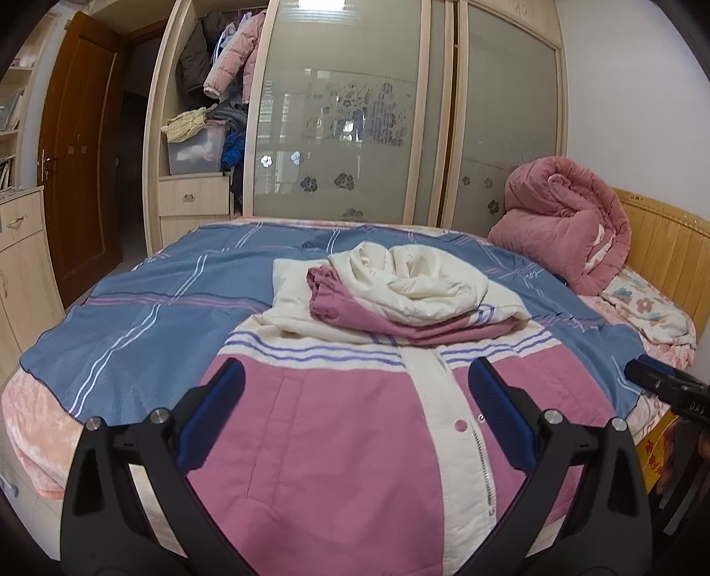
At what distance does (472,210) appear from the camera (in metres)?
1.354

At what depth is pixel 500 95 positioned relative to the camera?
1.094 metres

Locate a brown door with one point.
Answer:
(75,146)

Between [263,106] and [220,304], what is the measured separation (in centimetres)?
105.0

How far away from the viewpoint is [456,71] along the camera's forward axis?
1.046m

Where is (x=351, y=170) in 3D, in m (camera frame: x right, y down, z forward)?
(-0.021, -0.521, 1.202)

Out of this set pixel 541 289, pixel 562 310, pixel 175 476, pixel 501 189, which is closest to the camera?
pixel 175 476

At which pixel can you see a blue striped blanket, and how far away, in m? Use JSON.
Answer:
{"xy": [147, 319], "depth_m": 0.348}

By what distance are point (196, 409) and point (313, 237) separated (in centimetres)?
76.5

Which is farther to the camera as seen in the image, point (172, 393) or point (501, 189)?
point (501, 189)

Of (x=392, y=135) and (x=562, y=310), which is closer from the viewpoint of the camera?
(x=562, y=310)

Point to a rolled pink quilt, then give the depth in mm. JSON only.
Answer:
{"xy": [567, 221], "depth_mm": 811}

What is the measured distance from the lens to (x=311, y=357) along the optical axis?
31.3 cm

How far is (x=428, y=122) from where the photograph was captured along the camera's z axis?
1.161 m

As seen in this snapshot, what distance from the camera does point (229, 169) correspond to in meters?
1.150

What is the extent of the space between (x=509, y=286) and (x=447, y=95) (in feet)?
3.459

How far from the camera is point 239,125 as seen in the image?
107.8 cm

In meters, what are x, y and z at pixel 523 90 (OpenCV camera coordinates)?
(0.995, -1.139, 1.084)

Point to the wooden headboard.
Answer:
[666,239]

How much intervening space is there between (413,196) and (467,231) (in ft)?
1.235

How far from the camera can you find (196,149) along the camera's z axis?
43.09 inches
